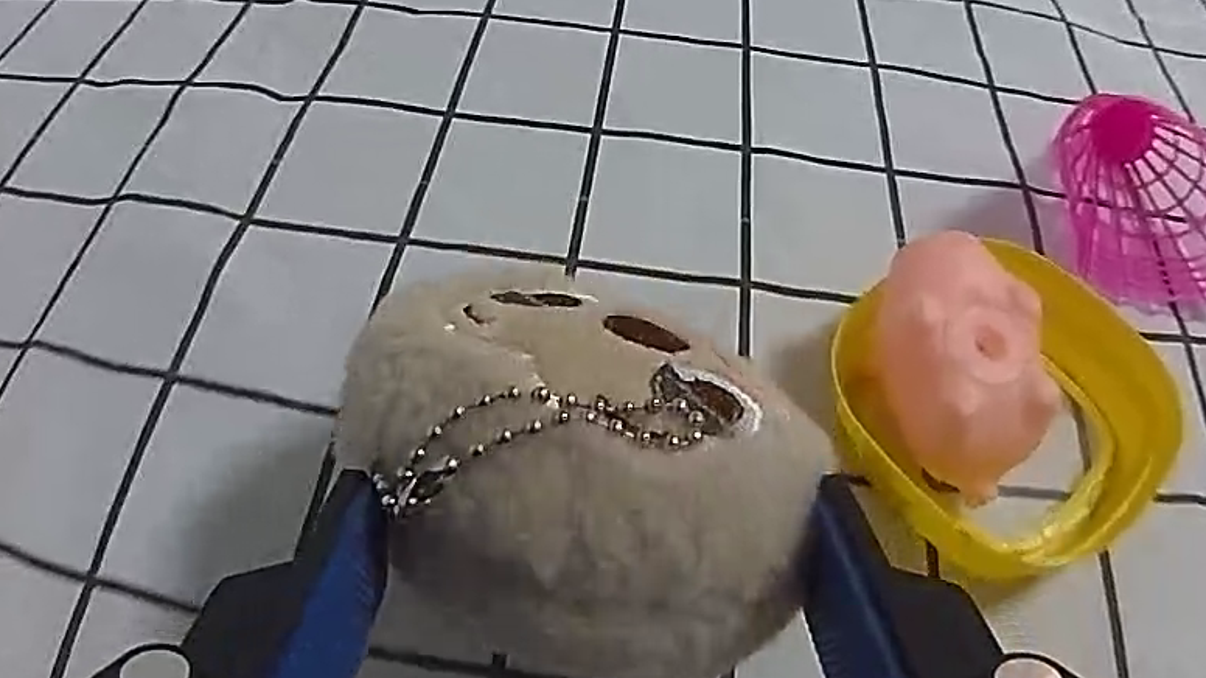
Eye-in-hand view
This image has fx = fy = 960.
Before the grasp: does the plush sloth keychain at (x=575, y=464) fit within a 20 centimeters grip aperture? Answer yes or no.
Yes
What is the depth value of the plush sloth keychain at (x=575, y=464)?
11.4 centimeters
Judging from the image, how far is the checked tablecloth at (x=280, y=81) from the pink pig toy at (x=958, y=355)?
18.9 centimeters
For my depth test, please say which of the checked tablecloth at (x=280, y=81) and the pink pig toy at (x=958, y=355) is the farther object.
The checked tablecloth
